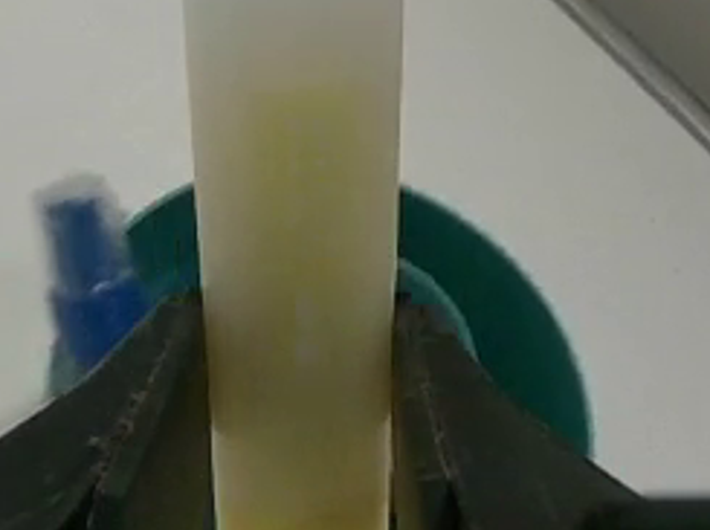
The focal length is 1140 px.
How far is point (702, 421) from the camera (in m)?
0.441
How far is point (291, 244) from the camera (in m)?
0.129
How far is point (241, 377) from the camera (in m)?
0.137
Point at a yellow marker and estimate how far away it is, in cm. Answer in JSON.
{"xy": [294, 131], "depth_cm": 12.4}
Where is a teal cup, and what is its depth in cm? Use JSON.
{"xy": [531, 363], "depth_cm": 34.2}
